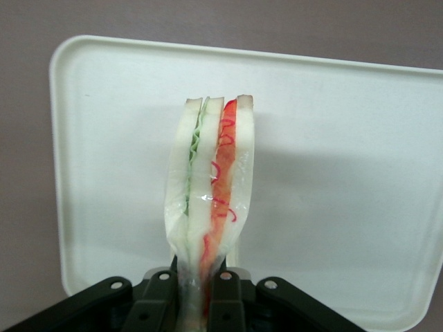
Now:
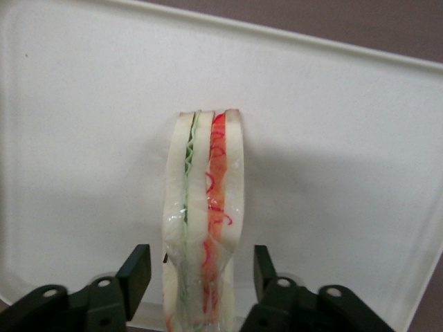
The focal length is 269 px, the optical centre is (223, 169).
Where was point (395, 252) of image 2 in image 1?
[411, 234]
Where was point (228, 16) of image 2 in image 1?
[250, 47]
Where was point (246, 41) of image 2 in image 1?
[267, 66]
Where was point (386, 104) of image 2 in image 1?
[390, 107]
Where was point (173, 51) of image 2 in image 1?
[206, 80]
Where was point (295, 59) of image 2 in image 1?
[309, 76]
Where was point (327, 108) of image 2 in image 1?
[340, 115]
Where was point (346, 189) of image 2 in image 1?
[362, 182]
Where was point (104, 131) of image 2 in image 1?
[153, 151]
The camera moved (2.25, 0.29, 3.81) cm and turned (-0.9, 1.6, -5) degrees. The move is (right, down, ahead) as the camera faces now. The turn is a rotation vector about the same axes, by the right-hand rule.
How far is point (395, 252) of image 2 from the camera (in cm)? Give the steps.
Match in image 1: (411, 234)
Lens distortion: small
Corrected for the turn = (411, 234) rotated by (0.9, -1.6, 5) degrees = (393, 244)
Disparity in y = 244 - 252 = -8 px, too small to triangulate
Depth ≈ 23.7 cm
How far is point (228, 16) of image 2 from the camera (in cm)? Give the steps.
Match in image 1: (250, 47)
Lens distortion: small
Corrected for the turn = (250, 47) rotated by (0.9, -1.6, 5) degrees = (253, 45)
Disparity in y = 45 - 16 = 29 px
Pixels from centre = 45 - 169 = -124 px
Depth = (focal length * move down - pixels from centre * move ahead) / disparity = (269 * 0.29 - (-124) * 3.81) / 29 = (78.01 - (-472.44)) / 29 = 550.45 / 29 = 19.0 cm
